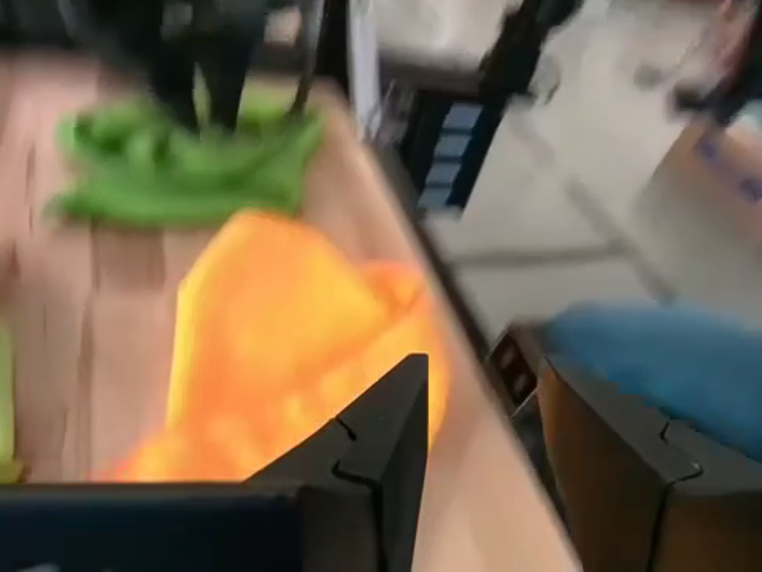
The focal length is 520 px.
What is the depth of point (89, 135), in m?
0.343
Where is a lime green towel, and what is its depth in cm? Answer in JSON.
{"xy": [172, 177], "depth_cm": 35.0}
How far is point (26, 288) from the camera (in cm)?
29.4
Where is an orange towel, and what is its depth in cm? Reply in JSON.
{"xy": [302, 323], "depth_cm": 26.7}
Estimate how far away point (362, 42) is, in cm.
51.3
